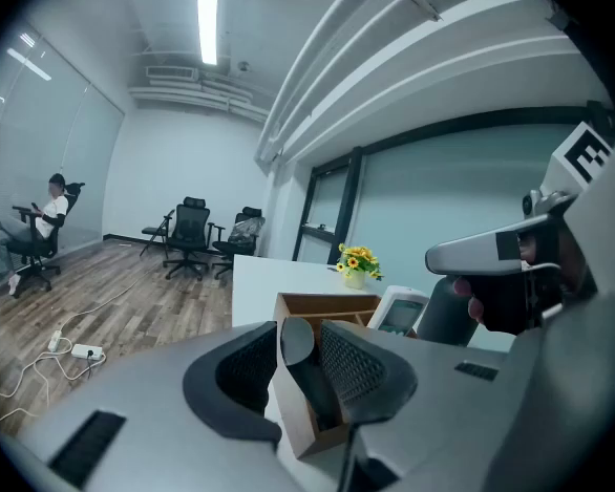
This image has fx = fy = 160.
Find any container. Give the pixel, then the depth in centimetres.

(x=331, y=304), 24 cm

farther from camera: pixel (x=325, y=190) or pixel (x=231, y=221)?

pixel (x=231, y=221)

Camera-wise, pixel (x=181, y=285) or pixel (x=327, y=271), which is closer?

pixel (x=327, y=271)

